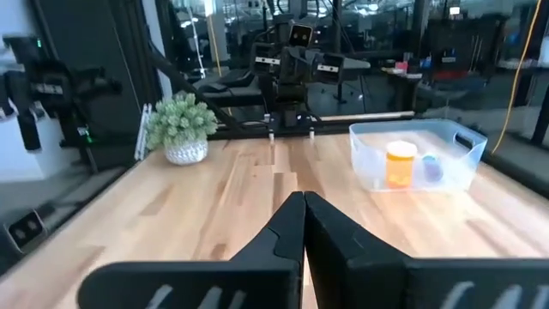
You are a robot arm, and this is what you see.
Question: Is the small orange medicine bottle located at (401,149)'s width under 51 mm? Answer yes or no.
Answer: yes

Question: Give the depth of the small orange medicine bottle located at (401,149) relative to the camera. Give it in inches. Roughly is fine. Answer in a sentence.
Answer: From where the picture was taken, the small orange medicine bottle located at (401,149) is about 17 in away.

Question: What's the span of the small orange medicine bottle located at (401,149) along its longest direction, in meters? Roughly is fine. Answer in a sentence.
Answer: Judging from the image, the small orange medicine bottle located at (401,149) is about 0.08 m long.

